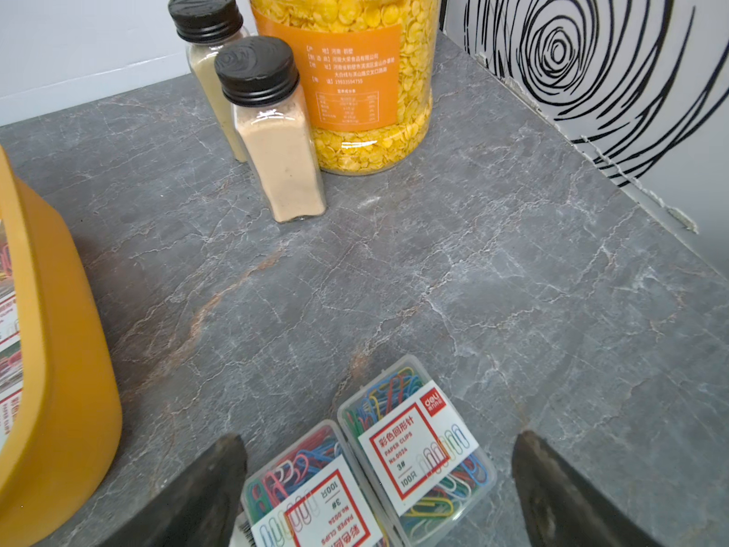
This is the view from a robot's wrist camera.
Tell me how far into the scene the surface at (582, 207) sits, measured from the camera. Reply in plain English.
The depth is 23.9 centimeters.
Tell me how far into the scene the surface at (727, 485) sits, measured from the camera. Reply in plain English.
The depth is 15.1 centimeters.
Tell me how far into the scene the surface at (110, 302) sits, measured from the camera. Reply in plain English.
The depth is 22.4 centimeters.
